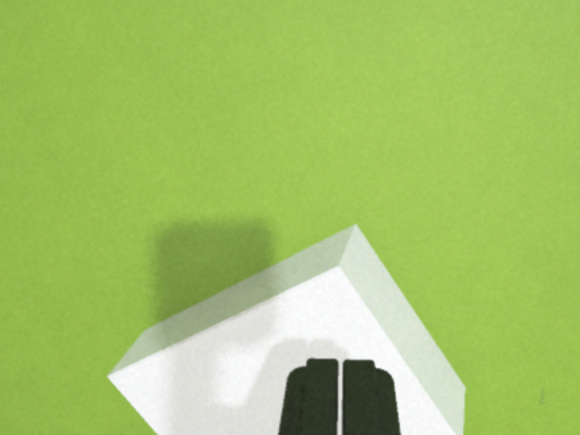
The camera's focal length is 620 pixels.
<question>The box at (269, 332) or the spot at pixel (6, 286): which one is farther away from the camera?
A: the box at (269, 332) B: the spot at pixel (6, 286)</question>
<answer>B</answer>
<question>Which would the camera see as farther away: the spot at pixel (462, 134) or the spot at pixel (240, 228)?
A: the spot at pixel (462, 134) B: the spot at pixel (240, 228)</question>
<answer>B</answer>
<question>Guess how far the spot at pixel (258, 396) is from the lens.
A: 19.6 cm B: 10.7 cm C: 65.2 cm D: 35.7 cm</question>
<answer>A</answer>
<question>Camera-to-spot at pixel (304, 164) range?
A: 8.6 cm B: 90.2 cm C: 41.2 cm D: 18.8 cm</question>
<answer>D</answer>
